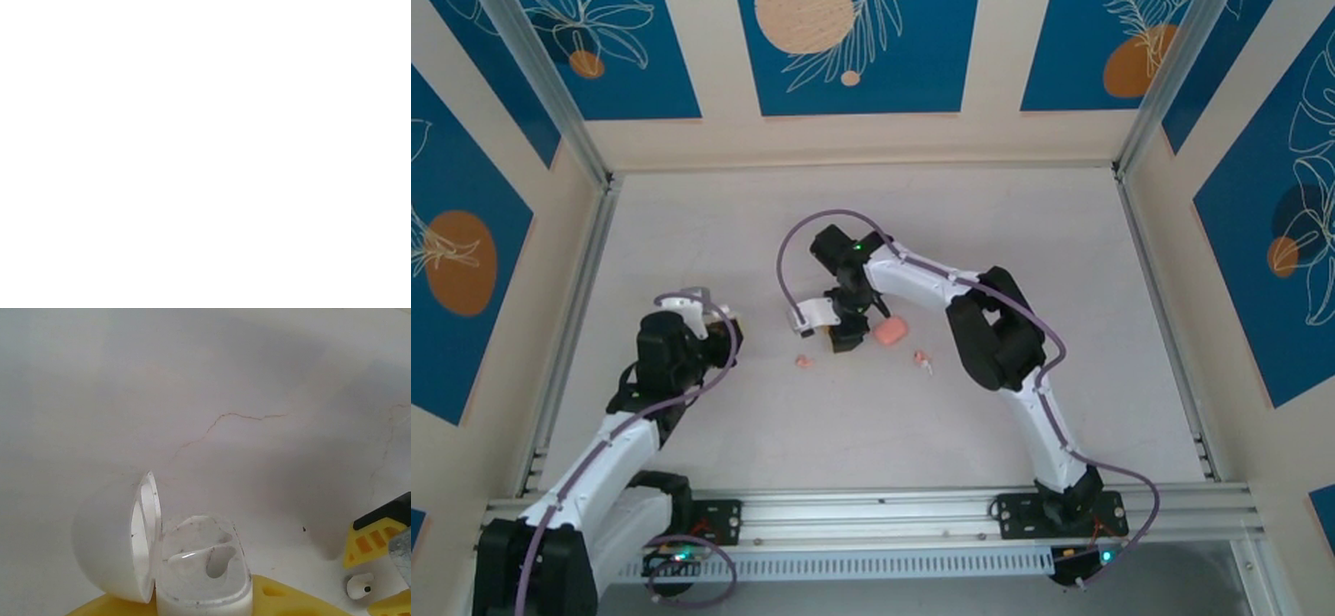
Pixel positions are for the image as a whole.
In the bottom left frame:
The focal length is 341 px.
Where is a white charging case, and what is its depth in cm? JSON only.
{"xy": [201, 583], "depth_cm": 6.7}
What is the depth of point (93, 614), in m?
0.069
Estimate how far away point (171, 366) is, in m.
0.290
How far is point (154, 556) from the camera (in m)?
0.076
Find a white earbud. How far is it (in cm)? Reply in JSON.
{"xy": [361, 585], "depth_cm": 24.5}
